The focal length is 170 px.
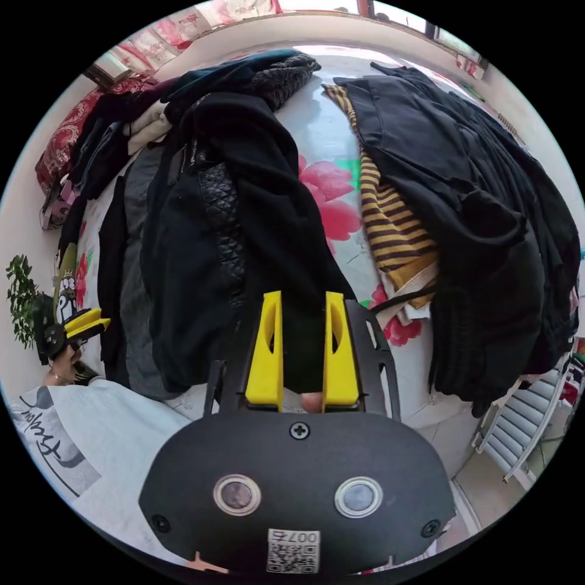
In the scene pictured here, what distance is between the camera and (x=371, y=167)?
0.540 feet

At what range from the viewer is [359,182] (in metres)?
0.18

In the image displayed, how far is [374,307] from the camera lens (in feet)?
0.56

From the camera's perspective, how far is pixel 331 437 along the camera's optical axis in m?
0.04

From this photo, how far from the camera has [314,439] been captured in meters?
0.04

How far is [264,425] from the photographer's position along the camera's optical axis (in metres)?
0.04

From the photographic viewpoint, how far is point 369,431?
4.1 centimetres

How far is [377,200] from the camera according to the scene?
0.17 metres

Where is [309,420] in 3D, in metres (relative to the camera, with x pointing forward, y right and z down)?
(0.046, 0.005, 0.039)

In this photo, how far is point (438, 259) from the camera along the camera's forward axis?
0.476ft
